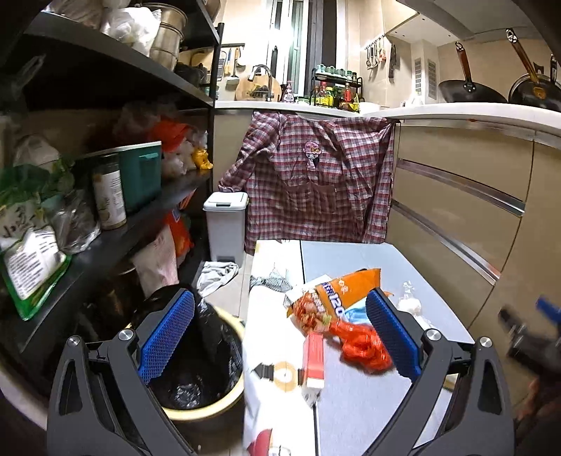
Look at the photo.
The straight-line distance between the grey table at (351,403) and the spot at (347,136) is 38.2in.
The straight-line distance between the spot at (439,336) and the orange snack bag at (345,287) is 14.4in.
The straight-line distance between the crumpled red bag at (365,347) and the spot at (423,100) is 56.6in.
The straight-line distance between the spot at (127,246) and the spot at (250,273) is 29.1in.
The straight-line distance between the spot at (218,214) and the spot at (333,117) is 30.6in.
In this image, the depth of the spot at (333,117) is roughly 40.3in.
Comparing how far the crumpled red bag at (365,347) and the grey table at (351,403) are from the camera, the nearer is the grey table.
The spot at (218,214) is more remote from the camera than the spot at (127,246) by 23.3in.
